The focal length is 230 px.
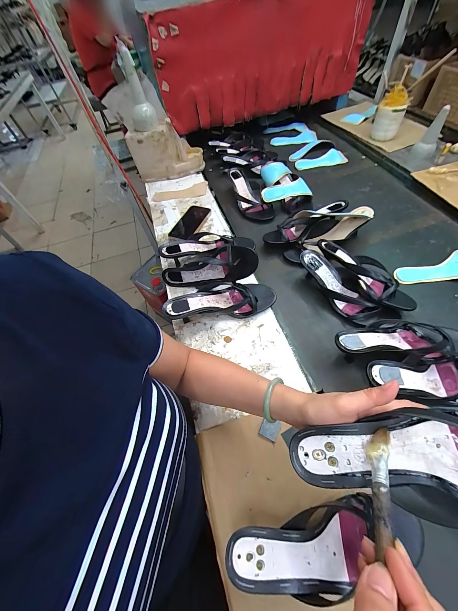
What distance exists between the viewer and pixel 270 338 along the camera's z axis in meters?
0.502

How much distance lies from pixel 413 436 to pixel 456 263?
544 mm

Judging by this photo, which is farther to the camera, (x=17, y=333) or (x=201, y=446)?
(x=201, y=446)

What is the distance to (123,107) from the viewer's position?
2.988ft

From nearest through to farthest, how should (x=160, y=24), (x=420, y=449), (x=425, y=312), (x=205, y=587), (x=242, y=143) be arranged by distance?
1. (x=420, y=449)
2. (x=205, y=587)
3. (x=425, y=312)
4. (x=160, y=24)
5. (x=242, y=143)

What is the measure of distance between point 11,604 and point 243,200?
83.1 cm

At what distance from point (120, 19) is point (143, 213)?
1.728 meters

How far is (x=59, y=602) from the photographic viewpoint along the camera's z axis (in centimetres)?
15.3

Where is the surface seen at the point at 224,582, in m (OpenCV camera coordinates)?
(-0.006, 0.379, 0.319)

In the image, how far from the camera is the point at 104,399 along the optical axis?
205 millimetres

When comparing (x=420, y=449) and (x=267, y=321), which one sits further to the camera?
(x=267, y=321)

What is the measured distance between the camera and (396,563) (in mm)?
146

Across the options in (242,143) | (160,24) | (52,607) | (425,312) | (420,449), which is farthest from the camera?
(242,143)

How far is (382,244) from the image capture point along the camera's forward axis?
649 mm

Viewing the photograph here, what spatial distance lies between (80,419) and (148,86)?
1080 mm

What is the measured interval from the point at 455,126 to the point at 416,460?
90.52 inches

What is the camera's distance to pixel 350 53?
97.9 cm

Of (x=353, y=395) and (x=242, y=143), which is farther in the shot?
(x=242, y=143)

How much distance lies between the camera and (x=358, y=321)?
1.681 feet

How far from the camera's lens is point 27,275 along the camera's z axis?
0.194 meters

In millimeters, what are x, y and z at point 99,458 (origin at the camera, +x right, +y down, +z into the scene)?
(-106, 125, 191)

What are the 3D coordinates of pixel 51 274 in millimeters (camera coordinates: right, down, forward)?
(-156, -28, 206)

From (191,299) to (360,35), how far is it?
136.3 centimetres
